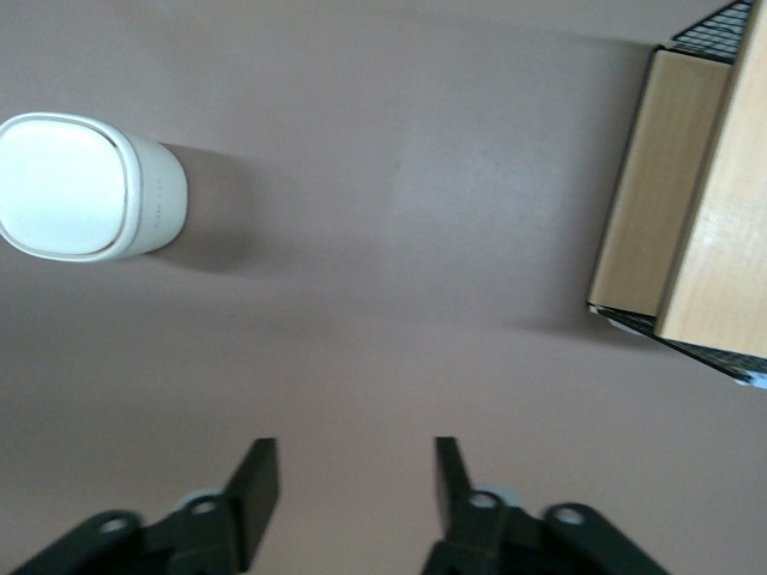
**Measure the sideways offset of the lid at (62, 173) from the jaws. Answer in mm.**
left 277 mm

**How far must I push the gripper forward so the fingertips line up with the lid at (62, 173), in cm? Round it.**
26 cm

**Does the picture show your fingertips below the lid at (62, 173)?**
yes

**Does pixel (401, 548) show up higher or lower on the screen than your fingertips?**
lower

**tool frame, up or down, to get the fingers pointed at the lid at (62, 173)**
up

